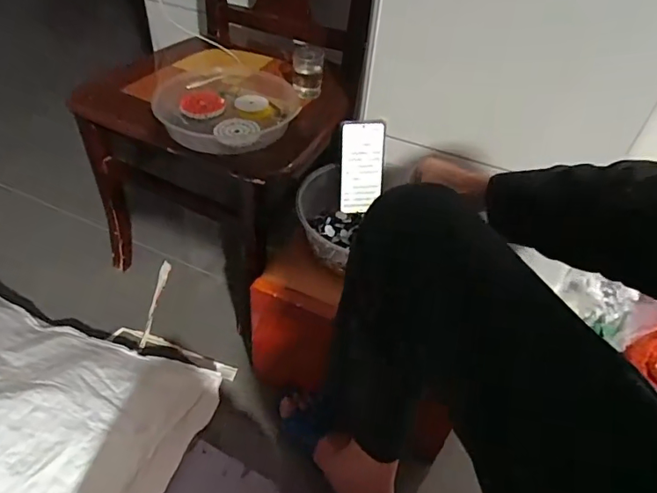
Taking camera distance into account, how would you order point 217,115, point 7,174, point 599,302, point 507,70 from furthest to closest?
point 7,174, point 599,302, point 217,115, point 507,70

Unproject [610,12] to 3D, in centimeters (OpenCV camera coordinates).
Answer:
(33.9, -28.1, 62.1)

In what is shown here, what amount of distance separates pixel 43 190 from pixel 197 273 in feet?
2.02

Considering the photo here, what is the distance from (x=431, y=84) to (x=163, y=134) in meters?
0.42

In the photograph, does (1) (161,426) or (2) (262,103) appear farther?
(2) (262,103)

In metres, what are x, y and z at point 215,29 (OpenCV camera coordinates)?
(-0.236, -0.453, 1.028)

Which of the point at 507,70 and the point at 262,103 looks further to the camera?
the point at 262,103

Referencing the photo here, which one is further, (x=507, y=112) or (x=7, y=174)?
(x=7, y=174)

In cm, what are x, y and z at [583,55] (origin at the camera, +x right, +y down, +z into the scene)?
(33.7, -25.3, 68.2)

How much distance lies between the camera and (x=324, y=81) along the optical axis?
88.1 cm

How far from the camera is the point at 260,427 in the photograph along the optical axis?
32.85 inches

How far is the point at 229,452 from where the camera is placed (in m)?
0.83

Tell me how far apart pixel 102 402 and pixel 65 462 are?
0.10m

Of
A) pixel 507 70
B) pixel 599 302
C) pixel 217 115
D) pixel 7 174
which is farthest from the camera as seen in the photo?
pixel 7 174

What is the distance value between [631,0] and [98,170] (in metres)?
0.88

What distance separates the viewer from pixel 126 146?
0.86 metres

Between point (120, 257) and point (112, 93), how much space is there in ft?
1.27

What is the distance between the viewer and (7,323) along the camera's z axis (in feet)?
2.77

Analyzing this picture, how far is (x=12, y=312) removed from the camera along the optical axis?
882 mm

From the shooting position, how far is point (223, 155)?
2.480 ft

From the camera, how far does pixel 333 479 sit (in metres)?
0.79

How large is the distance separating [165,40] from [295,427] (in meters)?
0.96

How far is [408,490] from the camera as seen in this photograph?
2.596 ft
